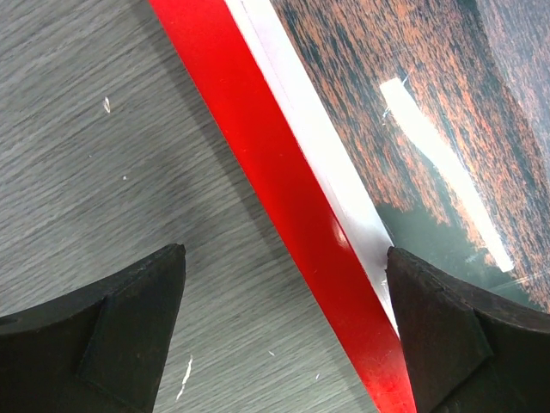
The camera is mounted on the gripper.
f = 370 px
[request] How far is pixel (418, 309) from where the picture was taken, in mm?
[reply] 110 mm
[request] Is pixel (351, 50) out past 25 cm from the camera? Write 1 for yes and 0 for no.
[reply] 0
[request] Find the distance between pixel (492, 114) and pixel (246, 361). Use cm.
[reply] 14.7 cm
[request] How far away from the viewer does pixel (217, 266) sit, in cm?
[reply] 15.8 cm
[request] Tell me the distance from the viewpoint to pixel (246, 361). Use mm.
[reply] 169 mm
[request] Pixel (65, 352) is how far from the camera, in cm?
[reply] 7.2 cm
